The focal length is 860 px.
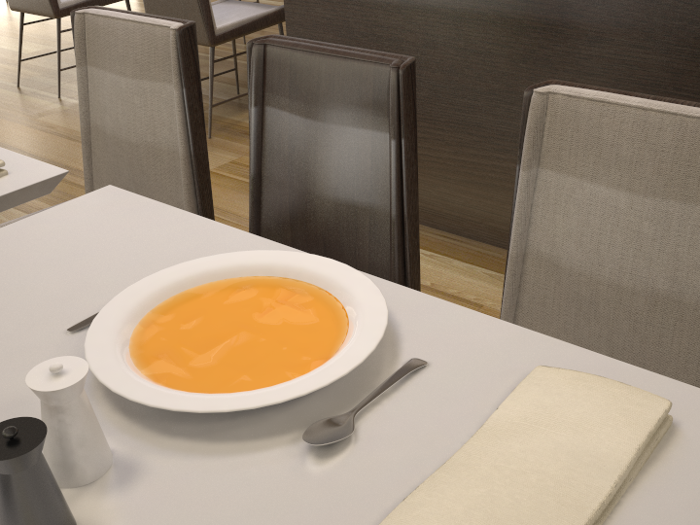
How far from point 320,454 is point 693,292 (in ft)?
2.22

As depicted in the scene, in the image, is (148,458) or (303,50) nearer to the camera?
(148,458)

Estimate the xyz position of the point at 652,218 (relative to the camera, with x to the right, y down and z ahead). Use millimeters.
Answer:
(430, -63, 1202)

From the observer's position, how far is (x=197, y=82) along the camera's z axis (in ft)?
5.90

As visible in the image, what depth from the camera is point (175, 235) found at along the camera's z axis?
1.21 metres

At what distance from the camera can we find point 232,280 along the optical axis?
105cm

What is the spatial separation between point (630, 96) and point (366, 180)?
51cm

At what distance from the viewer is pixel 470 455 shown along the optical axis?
2.52 ft

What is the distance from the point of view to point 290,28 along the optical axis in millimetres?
2970

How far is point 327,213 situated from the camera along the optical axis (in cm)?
160

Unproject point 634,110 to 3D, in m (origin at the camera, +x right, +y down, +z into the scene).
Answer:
(0.40, -0.21, 1.18)

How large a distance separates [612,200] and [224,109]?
3.19m

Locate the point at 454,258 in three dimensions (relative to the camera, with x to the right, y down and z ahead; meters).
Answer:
(0.33, -0.01, 2.72)

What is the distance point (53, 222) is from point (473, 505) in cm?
82

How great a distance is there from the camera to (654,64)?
219 cm

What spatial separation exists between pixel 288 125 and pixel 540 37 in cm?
107

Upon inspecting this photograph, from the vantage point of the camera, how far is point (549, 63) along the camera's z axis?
2.38 metres

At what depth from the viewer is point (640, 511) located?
2.31 feet

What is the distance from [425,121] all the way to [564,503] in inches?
85.0

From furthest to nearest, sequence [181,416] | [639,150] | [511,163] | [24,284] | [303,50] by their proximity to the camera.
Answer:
[511,163] > [303,50] > [639,150] > [24,284] > [181,416]

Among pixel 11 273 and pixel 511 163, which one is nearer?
pixel 11 273

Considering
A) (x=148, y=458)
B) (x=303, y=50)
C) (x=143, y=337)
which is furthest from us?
(x=303, y=50)

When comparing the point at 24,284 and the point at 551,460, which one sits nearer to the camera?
the point at 551,460
